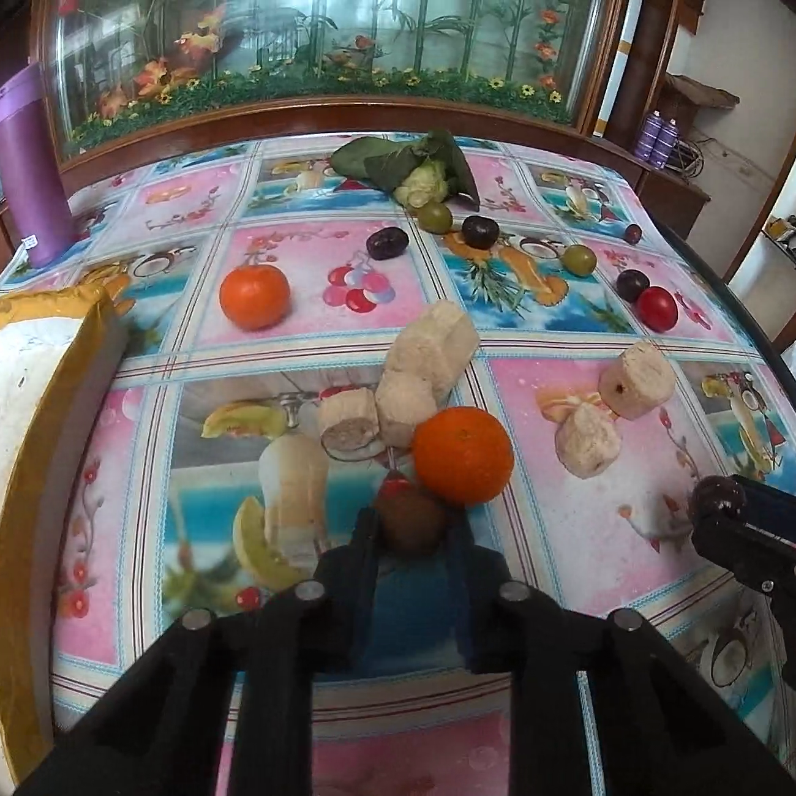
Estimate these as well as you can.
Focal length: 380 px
[request] Using a depth slice that isolates whichever of the red fruit located at x=657, y=309 and the brown kiwi is nearer, would the slice exclude the brown kiwi?
[A] yes
[B] no
[reply] B
[request] If the photo is cropped starting at the lower edge, would the red fruit located at x=657, y=309 be removed before the orange located at x=462, y=454?
[A] yes
[B] no
[reply] B
[request] If a tool must reach the red fruit located at x=657, y=309 from the side facing the brown kiwi, is that right or left, from the camera's view?
[A] right
[B] left
[reply] B
[request] Moving straight at a fixed speed, which of the red fruit located at x=657, y=309 or the brown kiwi would take the camera fewer seconds to touch?
[A] the brown kiwi
[B] the red fruit
[reply] A
[request] If this photo were rotated 180 degrees, would the brown kiwi end up to the right or left of the red fruit located at x=657, y=309?
[A] right
[B] left
[reply] A
